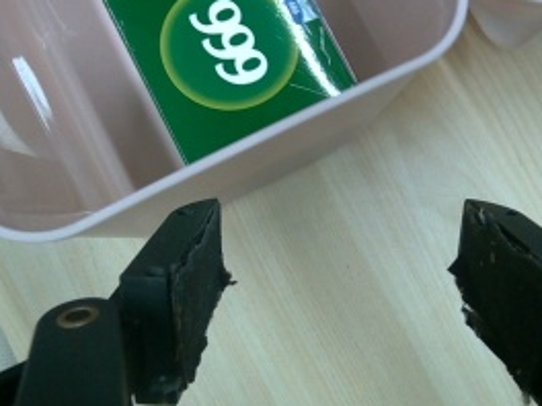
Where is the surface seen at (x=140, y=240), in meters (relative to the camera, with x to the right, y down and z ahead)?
(-0.070, 0.020, 0.245)

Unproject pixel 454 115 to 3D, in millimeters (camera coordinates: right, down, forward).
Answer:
(109, -51, 256)

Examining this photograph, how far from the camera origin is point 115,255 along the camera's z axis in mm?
245

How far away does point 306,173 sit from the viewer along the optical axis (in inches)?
9.88

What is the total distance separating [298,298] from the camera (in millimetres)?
244

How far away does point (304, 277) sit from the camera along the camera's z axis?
0.245 metres

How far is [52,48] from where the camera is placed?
25.3cm

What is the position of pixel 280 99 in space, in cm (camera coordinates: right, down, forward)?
(0.4, -4.0, 17.4)

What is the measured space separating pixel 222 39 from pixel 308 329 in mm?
154

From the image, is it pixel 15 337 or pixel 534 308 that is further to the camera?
pixel 15 337

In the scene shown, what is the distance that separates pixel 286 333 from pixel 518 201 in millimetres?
154

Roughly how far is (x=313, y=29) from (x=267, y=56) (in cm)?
2.1

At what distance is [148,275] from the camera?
72 millimetres

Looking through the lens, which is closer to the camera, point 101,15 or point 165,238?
point 165,238

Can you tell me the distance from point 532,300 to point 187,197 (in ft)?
0.361

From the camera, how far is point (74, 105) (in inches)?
9.88

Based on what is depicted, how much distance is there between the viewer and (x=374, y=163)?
9.92 inches

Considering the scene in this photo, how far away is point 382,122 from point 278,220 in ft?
0.273

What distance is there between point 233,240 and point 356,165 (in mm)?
81

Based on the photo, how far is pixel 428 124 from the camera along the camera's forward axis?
25.5 centimetres

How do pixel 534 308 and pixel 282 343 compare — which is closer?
pixel 534 308
